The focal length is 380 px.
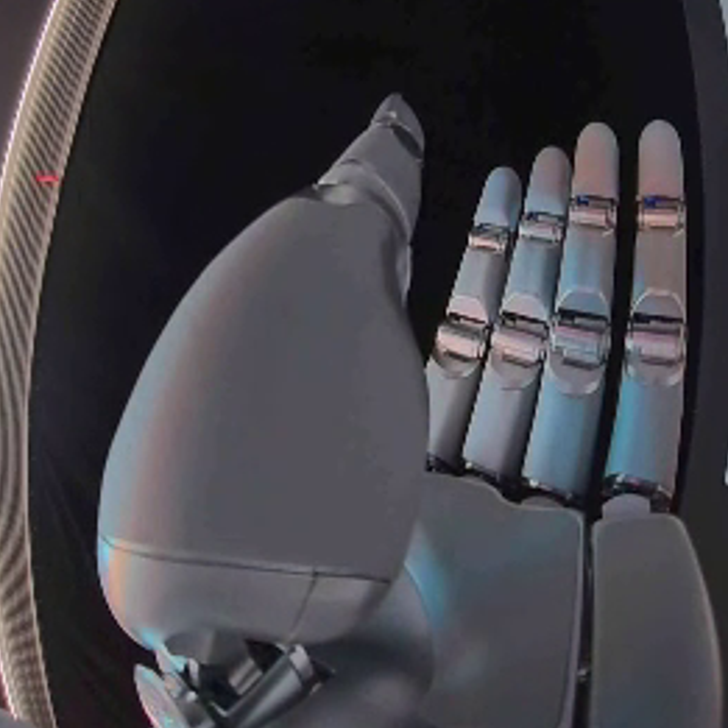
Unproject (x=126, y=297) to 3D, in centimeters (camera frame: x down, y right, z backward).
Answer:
(-11.3, -63.7, -91.2)

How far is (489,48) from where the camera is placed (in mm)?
544

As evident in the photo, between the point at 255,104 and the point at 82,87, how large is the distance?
0.856 metres

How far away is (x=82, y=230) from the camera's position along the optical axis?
3.262ft

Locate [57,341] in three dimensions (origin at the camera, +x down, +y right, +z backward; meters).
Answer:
(0.001, -1.037, -1.067)

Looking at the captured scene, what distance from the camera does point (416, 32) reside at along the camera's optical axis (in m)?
0.586

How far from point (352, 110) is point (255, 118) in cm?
23.5

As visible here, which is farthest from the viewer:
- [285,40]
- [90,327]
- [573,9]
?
[90,327]

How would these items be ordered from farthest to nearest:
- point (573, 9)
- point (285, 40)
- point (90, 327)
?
point (90, 327) → point (285, 40) → point (573, 9)

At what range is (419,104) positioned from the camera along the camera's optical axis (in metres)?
0.597

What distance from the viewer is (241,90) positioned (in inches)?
28.98

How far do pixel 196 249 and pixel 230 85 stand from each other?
1.043 ft

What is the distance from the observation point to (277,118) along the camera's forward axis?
705 millimetres

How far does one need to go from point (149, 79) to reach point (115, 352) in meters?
0.629

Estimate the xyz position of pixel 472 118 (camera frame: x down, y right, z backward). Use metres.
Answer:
(-0.327, 0.185, -0.568)

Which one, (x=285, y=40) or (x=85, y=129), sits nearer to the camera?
(x=285, y=40)

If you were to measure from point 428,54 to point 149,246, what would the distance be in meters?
0.761

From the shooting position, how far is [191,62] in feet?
2.610

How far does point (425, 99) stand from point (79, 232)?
1109 mm

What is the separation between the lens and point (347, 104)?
2.123ft

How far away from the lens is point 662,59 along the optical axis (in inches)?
16.61

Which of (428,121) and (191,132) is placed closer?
(428,121)

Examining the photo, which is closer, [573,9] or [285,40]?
[573,9]
